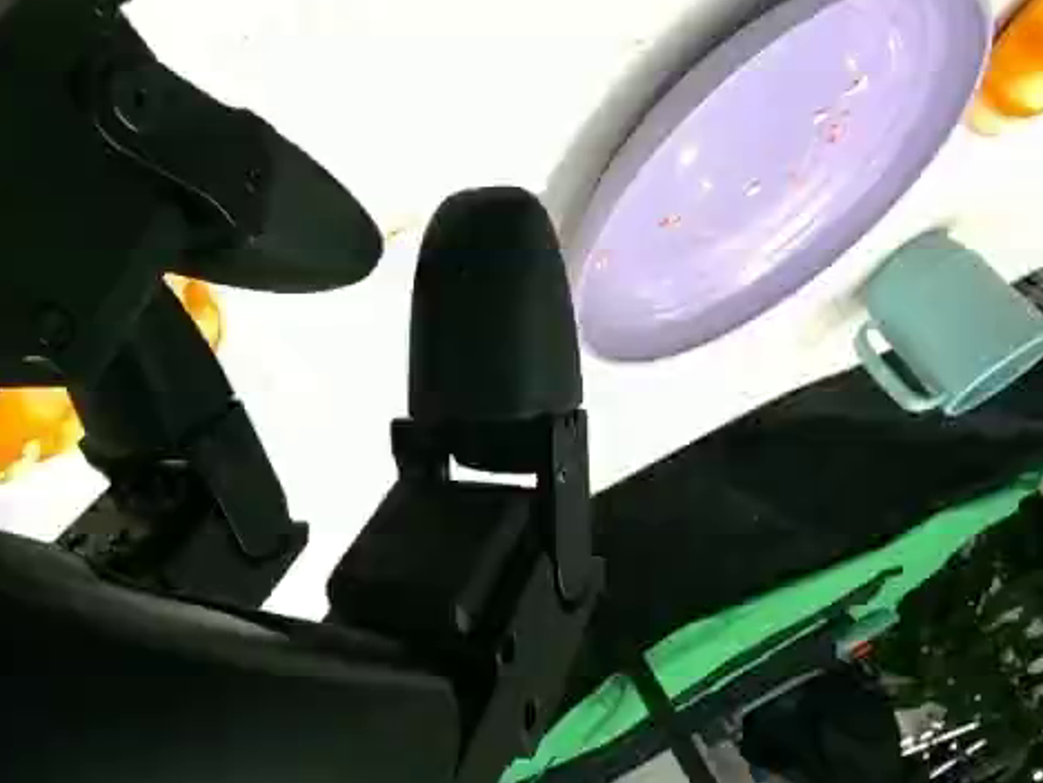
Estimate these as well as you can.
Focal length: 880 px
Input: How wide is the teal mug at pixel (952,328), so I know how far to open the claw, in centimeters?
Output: about 11.5cm
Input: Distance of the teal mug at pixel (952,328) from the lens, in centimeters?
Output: about 51.3cm
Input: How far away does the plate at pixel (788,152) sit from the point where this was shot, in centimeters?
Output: about 36.8cm
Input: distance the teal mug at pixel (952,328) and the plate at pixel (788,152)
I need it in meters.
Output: about 0.215m
